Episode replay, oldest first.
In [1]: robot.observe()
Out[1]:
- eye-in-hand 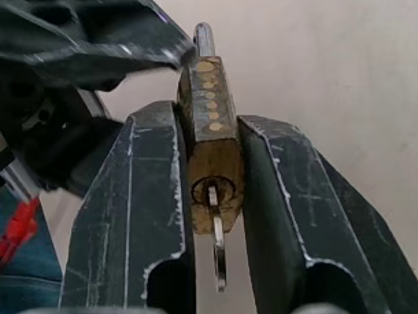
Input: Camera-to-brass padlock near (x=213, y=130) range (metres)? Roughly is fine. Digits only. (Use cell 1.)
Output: 0.09
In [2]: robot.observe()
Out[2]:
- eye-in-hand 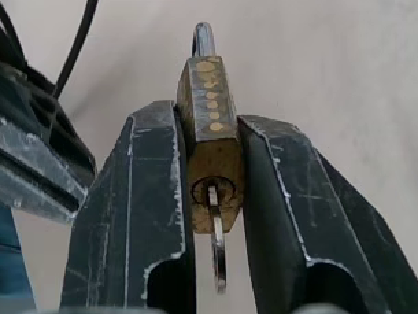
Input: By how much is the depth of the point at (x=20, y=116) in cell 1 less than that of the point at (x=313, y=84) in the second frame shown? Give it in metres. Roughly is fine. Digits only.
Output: 0.04
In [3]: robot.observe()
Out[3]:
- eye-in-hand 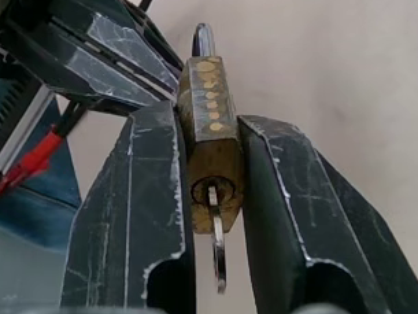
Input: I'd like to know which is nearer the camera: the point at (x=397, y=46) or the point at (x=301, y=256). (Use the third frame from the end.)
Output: point at (x=301, y=256)
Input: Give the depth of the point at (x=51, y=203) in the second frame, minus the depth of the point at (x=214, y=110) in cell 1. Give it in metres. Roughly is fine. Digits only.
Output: 0.03
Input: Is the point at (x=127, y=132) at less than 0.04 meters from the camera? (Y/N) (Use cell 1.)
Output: N
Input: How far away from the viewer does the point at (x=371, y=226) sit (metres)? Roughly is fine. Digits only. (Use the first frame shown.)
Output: 0.07
